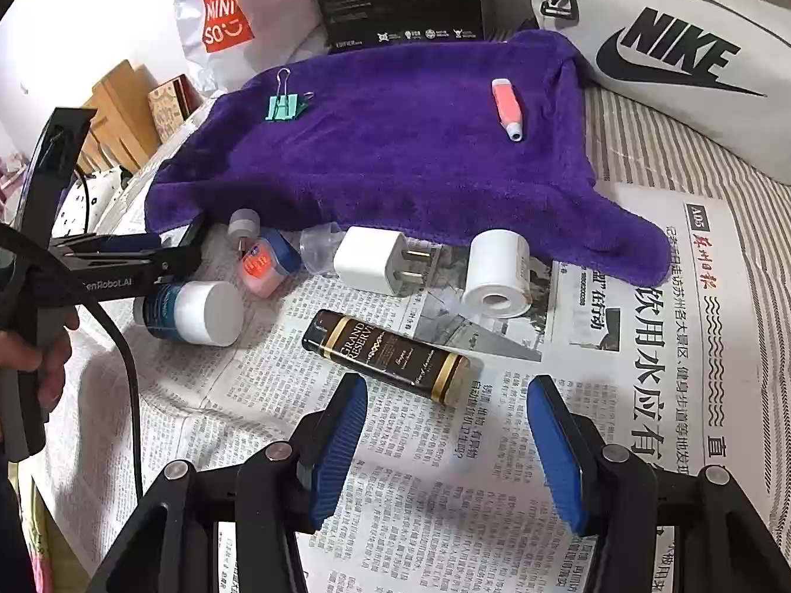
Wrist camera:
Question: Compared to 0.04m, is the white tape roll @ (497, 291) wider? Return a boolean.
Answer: false

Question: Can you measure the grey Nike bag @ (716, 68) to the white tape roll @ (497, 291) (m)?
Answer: Roughly 0.247m in a straight line.

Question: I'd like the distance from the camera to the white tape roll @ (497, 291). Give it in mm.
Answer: The depth is 153mm.

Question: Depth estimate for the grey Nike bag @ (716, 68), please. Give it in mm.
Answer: I'd estimate 177mm.

